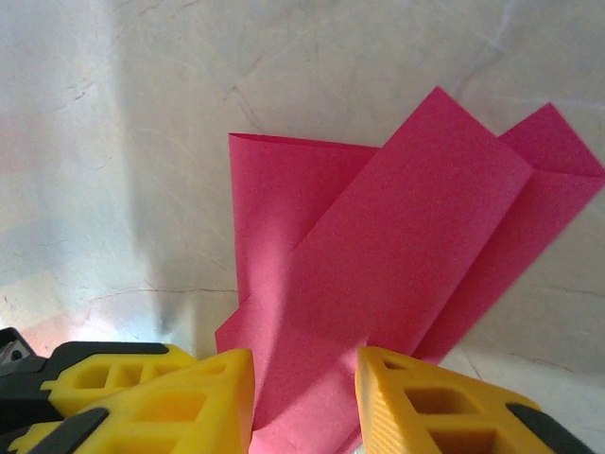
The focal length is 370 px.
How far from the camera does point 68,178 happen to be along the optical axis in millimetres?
165

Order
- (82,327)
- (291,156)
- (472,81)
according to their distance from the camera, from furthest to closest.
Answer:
1. (82,327)
2. (291,156)
3. (472,81)

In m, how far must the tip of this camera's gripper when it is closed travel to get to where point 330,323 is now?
0.01

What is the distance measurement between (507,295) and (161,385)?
0.234ft

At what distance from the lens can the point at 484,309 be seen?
7.7 cm

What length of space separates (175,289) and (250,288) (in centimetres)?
4.6

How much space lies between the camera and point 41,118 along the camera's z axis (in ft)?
0.54

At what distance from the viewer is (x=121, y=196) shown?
14.4 centimetres

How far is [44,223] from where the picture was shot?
19.6 centimetres

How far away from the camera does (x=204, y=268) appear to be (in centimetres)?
12.8

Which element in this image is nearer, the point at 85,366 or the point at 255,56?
the point at 255,56

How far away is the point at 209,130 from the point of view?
10.7 centimetres

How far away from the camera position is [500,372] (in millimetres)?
80

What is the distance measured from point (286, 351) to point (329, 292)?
0.089 ft

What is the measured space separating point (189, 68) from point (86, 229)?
0.10 metres

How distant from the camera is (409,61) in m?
0.07

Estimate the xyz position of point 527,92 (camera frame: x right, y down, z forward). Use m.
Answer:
(0.039, -0.023, 0.063)

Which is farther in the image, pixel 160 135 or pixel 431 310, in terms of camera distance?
pixel 160 135

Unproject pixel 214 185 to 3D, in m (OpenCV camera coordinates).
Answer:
(-0.026, -0.013, 0.113)

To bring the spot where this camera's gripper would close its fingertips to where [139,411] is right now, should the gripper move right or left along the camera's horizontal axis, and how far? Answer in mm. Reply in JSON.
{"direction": "left", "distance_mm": 29}

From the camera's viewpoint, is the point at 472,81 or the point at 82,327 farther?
the point at 82,327

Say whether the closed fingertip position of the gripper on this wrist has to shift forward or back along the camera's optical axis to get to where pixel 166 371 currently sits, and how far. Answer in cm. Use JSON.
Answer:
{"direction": "forward", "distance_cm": 4.0}

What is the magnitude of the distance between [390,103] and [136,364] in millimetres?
121

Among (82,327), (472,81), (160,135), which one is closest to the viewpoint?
(472,81)

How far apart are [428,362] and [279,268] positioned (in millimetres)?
44

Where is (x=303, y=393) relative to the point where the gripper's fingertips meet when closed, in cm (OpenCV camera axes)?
(0.0, 1.4, 1.7)

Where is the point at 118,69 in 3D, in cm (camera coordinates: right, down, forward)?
(-6.0, -5.3, 12.2)
